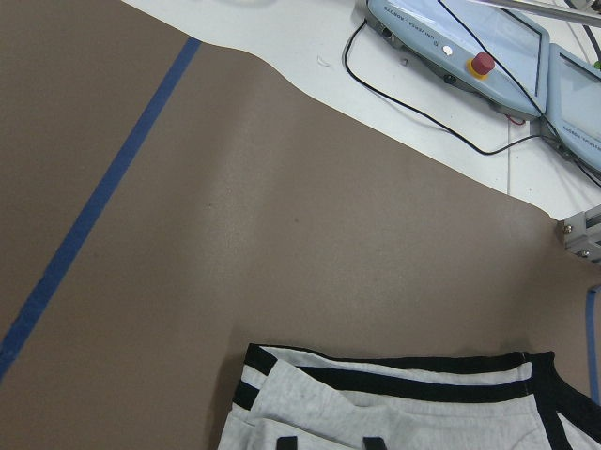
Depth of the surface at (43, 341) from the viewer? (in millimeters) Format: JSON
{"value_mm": 223}

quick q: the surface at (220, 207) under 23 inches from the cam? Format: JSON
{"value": true}

